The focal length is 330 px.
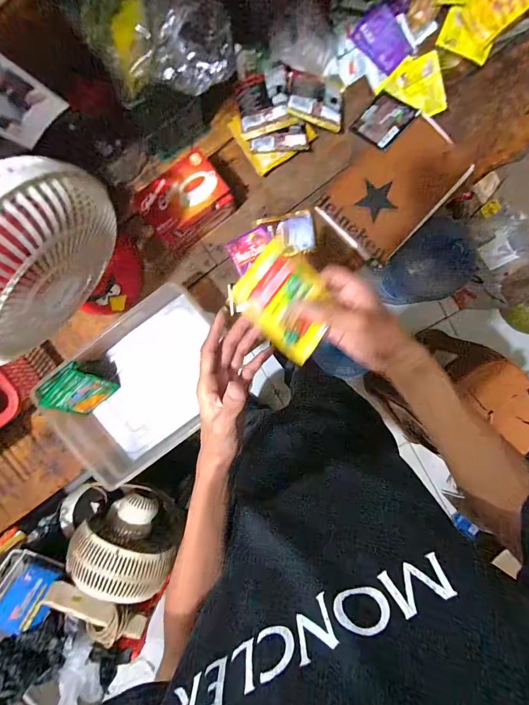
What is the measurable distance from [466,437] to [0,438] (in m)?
0.71

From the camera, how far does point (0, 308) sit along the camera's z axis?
0.27 meters

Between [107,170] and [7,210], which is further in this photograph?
[107,170]

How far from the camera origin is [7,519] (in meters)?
0.60

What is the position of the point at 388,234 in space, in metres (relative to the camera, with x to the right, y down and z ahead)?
(0.195, -0.187, 0.525)

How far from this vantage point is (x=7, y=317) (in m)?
0.28

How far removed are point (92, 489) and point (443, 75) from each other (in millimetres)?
1133

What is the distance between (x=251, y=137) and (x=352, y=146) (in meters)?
0.16

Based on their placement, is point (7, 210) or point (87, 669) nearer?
point (7, 210)

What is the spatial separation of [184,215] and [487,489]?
1.599 ft

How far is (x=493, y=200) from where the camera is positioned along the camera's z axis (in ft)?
4.04

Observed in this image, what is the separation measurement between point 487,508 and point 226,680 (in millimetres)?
282

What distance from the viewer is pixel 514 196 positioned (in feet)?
4.06

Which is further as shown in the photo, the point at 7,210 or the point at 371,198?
the point at 371,198

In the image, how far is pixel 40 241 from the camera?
26.5 centimetres

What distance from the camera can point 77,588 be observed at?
711 millimetres

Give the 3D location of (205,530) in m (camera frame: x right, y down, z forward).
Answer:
(-0.064, 0.193, 0.363)

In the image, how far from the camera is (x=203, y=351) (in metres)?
0.34

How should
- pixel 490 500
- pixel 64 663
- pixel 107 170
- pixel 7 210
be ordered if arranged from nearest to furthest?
1. pixel 7 210
2. pixel 490 500
3. pixel 107 170
4. pixel 64 663

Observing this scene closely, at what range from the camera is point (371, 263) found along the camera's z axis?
0.54 m

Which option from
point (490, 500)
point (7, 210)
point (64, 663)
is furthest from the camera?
point (64, 663)

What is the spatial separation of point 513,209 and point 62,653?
186.6 cm

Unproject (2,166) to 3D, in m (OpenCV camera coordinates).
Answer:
(-0.199, -0.141, 0.251)
